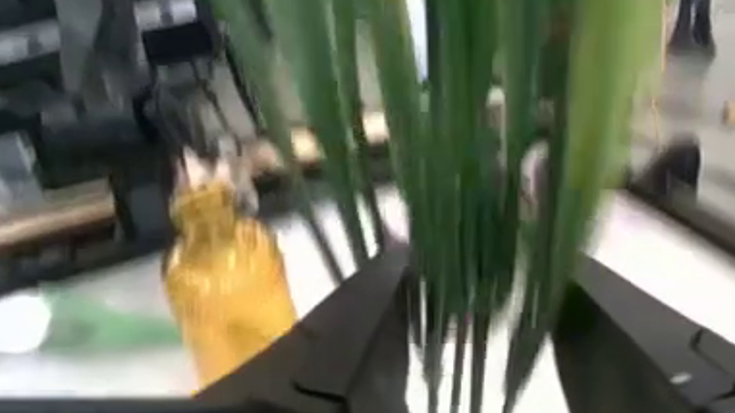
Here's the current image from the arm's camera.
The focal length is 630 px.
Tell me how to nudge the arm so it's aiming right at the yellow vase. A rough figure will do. Approximately 0.11 meters to the left and 0.12 meters down.
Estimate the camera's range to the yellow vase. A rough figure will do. Estimated at 0.32 meters.
